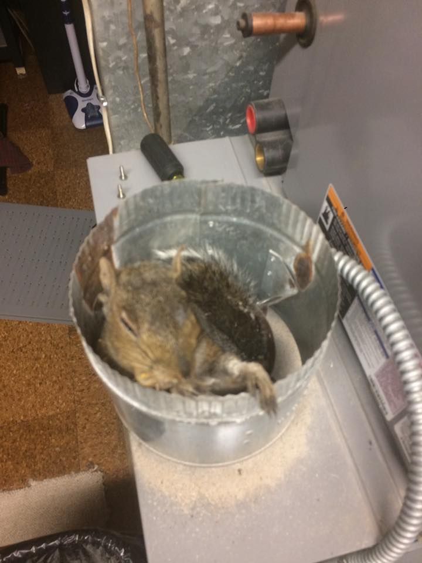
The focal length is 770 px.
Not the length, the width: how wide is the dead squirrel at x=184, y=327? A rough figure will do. Around 9 cm
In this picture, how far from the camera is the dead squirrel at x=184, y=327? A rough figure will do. Around 48 cm
